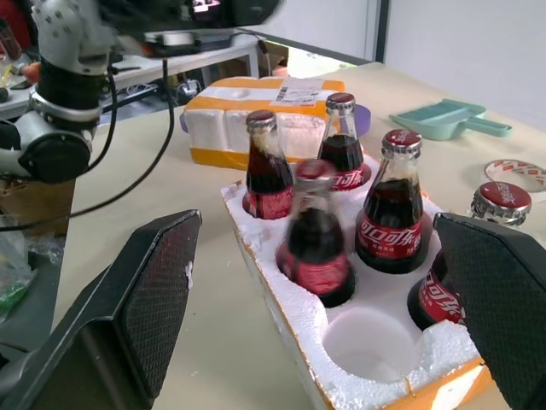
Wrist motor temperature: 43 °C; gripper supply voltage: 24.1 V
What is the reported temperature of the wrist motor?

The wrist motor temperature is 43 °C.

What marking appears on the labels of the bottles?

White lettering on red

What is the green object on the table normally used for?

Collecting swept-up dirt

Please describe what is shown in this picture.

A robotic gripper is positioned over a white foam holder containing several capped glass bottles of dark liquid on a table, with a packaged bundle, a green dustpan and a roll of tape nearby, and another robot arm at the upper left.

Is the point at pixel (219, 95) further away from the camera than point (398, 219)?

yep

